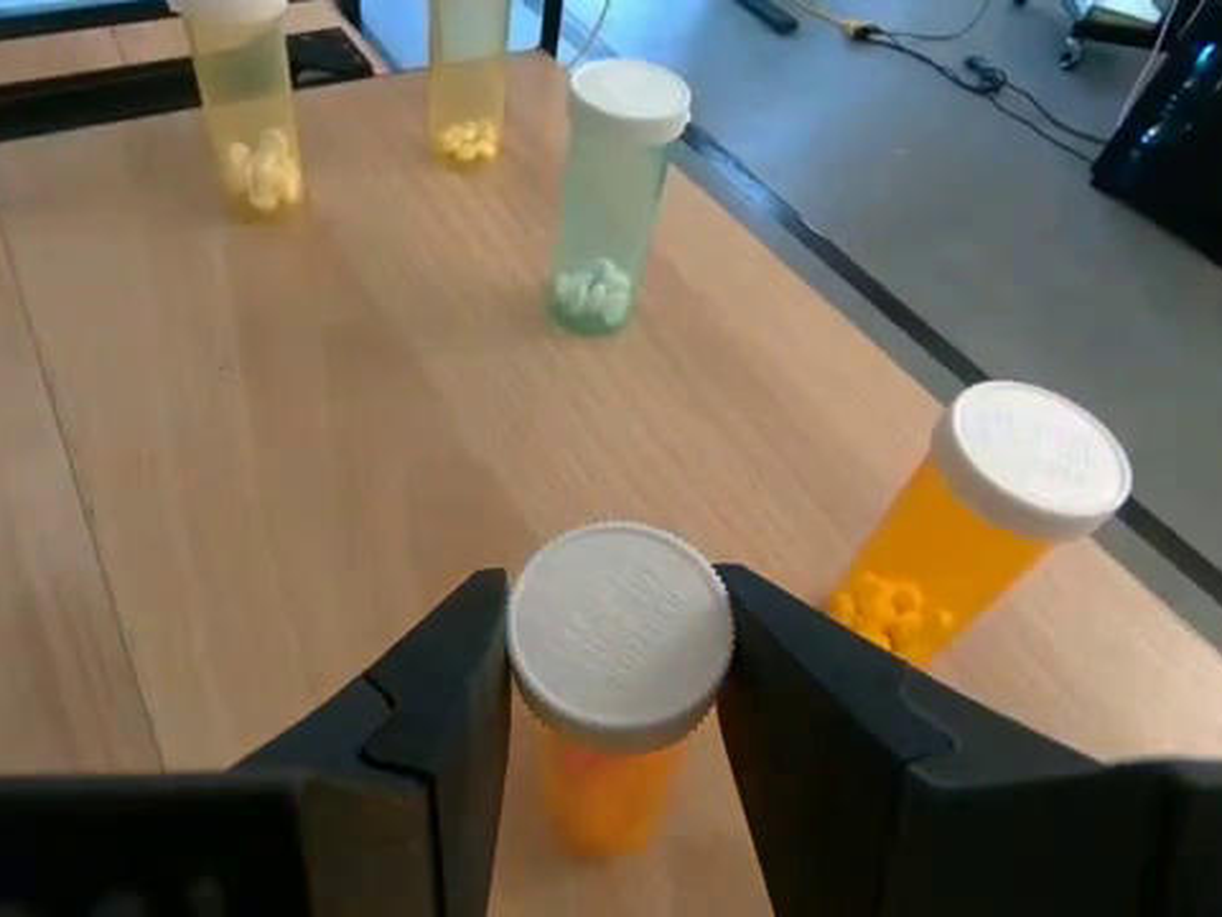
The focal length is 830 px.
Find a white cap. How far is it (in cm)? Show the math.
Pixel: (617, 602)
Endpoints: (619, 523), (619, 752)
Size in the image = 752 − 523 = 229 px
Actual size ≈ 2.7 cm
Depth = focal length × actual size / size in the image = 830 × 2.7 / 229 = 9.8 cm
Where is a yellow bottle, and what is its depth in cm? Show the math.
Pixel: (260, 143)
Endpoints: (203, 111), (292, 103)
Size in the image = √((292 − 203)² + (111 − 103)²) = 89 px
Actual size ≈ 2.3 cm
Depth = focal length × actual size / size in the image = 830 × 2.3 / 89 = 21.4 cm
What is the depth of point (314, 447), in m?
0.187
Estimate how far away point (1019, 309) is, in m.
1.901
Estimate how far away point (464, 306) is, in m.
0.221
